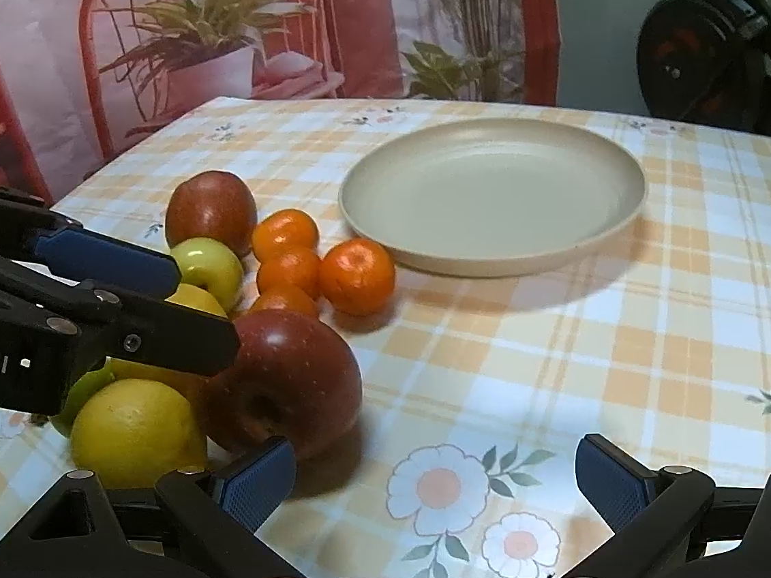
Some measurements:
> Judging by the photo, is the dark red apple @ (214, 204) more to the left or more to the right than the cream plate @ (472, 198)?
Left
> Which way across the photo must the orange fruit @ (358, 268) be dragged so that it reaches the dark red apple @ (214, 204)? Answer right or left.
Left
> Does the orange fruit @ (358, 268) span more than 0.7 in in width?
Yes
